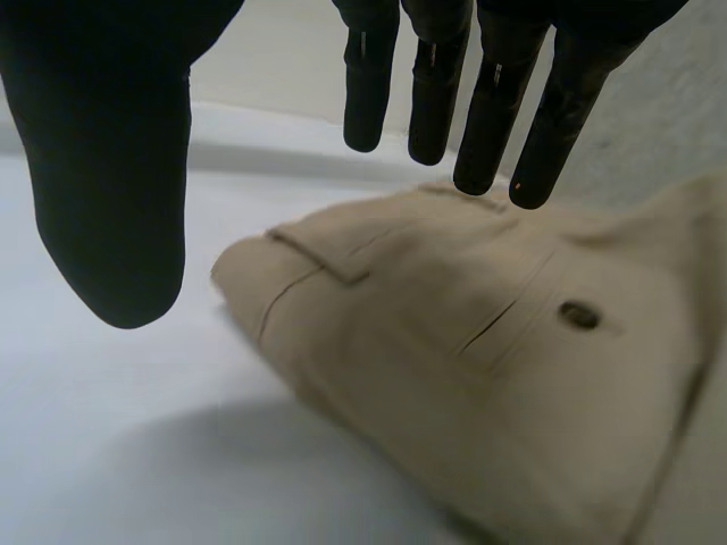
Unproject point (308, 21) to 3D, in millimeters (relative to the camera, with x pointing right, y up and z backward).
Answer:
(-77, 373, -668)

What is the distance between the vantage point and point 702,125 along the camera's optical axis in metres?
0.53

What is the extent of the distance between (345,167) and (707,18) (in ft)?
1.52

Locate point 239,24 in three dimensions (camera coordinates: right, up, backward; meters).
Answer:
(-0.173, 0.350, -0.636)

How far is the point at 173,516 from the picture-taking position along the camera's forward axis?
193 millimetres

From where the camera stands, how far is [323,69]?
720mm

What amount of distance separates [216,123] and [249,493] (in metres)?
0.54

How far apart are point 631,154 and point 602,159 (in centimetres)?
3.6

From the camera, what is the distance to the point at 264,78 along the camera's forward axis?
69.4cm

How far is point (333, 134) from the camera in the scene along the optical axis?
0.74 metres

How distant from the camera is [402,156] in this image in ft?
2.40

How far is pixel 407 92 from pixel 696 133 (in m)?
0.46

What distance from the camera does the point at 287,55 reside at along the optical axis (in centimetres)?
68.6

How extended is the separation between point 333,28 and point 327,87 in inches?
3.50

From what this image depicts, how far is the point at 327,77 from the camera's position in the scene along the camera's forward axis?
0.73 metres

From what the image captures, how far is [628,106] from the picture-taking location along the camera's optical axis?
23.01 inches

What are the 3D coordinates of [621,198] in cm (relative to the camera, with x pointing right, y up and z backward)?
(35.4, 9.6, -60.0)

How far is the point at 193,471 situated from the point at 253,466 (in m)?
0.03
